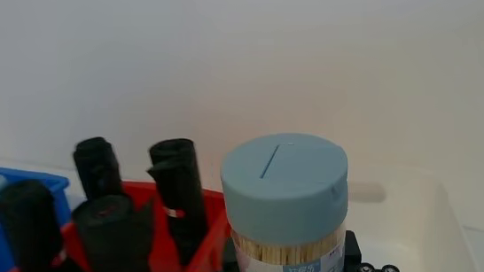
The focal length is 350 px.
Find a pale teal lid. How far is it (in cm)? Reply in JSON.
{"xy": [284, 180], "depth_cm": 11.3}
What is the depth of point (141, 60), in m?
0.498
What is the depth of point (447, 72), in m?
0.402
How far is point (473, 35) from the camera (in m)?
0.379
